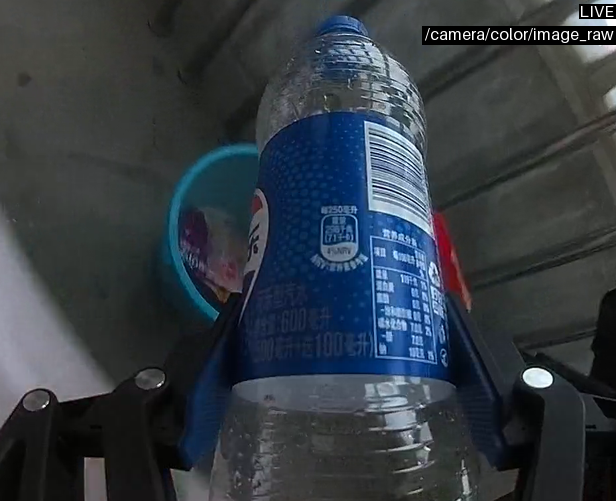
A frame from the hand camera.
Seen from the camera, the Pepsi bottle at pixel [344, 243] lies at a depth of 93 mm.
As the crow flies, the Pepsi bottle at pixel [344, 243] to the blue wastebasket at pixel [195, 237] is 520 mm.
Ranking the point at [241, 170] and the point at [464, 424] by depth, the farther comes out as the point at [241, 170].
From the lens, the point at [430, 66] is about 569 mm away.
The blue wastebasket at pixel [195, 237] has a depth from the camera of 583 mm.
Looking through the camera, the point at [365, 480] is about 81 mm away.
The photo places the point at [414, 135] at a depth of 117 mm.
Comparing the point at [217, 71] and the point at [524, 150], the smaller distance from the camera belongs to the point at [524, 150].
